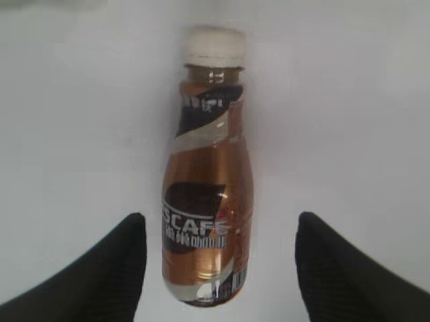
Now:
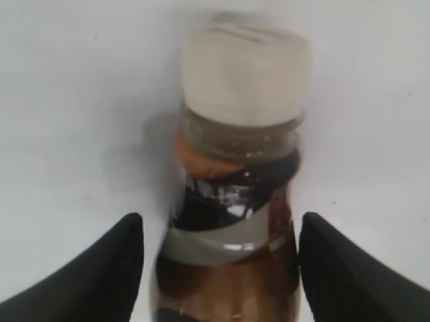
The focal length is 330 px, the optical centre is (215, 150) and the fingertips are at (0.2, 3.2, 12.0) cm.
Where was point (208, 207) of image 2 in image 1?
[197, 113]
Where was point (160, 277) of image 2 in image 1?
[168, 169]
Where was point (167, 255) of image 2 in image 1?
[173, 151]
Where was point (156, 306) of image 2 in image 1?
[166, 187]
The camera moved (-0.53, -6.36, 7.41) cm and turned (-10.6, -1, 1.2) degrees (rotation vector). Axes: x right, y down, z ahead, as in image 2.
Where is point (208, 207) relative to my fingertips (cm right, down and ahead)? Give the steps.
Match in image 1: (197, 113)
Lens distortion: small
Without the rotation = (197, 113) rotated by (10.6, 1, -1.2) degrees = (201, 50)
Shift in y = 50 - 207 = -157 px
Pixels from centre = 50 - 150 = -100 px
Depth = (focal length * move down - pixels from centre * move ahead) / shift = (330 * (-6.36) - (-100) * 7.41) / (-157) = (-2098.8 - (-741)) / (-157) = -1357.8 / (-157) = 8.6 cm
Right of the camera = (x - centre x) * depth / focal length = (208 - 215) * 8.6 / 330 = -0.2 cm
Down from the camera = (y - centre y) * depth / focal length = (207 - 150) * 8.6 / 330 = 1.5 cm
From the fingertips = (right, down, depth) - fingertips = (-0.2, 1.5, 8.6) - (0.2, 3.2, 12.0) = (-0.4, -1.7, -3.4) cm
Between the fingers? no
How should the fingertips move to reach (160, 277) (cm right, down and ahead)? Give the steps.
Match in image 1: (168, 169)
Lens distortion: small
Without the rotation = (168, 169) rotated by (10.6, 1, -1.2) degrees = (173, 109)
Shift in y = 109 - 277 = -168 px
Pixels from centre = 109 - 150 = -41 px
Depth = (focal length * move down - pixels from centre * move ahead) / shift = (330 * (-6.36) - (-41) * 7.41) / (-168) = (-2098.8 - (-303.81)) / (-168) = -1794.99 / (-168) = 10.7 cm
Right of the camera = (x - centre x) * depth / focal length = (160 - 215) * 10.7 / 330 = -1.8 cm
Down from the camera = (y - centre y) * depth / focal length = (277 - 150) * 10.7 / 330 = 4.1 cm
From the fingertips = (right, down, depth) - fingertips = (-1.8, 4.1, 10.7) - (0.2, 3.2, 12.0) = (-2.0, 0.9, -1.3) cm
Between the fingers? yes
